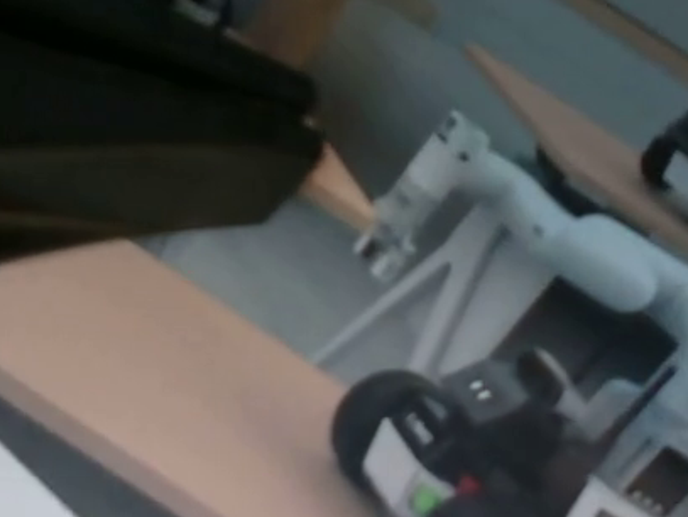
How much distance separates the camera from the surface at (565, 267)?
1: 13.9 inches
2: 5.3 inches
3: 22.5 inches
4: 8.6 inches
2: 5.3 inches
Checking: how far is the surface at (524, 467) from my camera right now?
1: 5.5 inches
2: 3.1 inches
1: 5.5 inches
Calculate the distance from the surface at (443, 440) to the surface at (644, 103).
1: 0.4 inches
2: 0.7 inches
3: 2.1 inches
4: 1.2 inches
3: 2.1 inches
